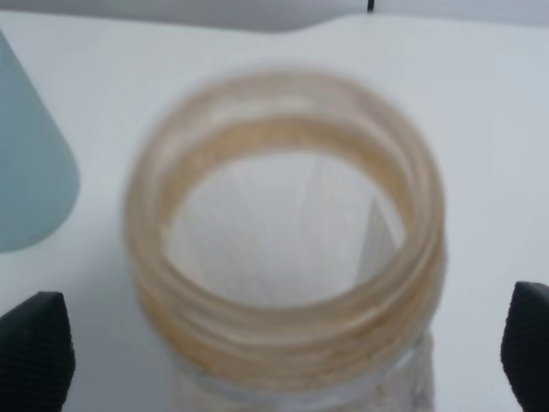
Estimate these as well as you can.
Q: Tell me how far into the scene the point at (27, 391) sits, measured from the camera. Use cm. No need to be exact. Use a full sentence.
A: From the viewpoint of this photo, the point at (27, 391) is 10 cm away.
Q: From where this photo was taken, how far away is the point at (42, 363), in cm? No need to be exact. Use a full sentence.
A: Relative to the camera, the point at (42, 363) sits at a depth of 10 cm.
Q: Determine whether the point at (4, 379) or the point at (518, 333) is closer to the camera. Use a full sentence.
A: Of the point at (4, 379) and the point at (518, 333), nearest the camera position is the point at (4, 379).
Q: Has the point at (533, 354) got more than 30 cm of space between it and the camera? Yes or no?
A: No
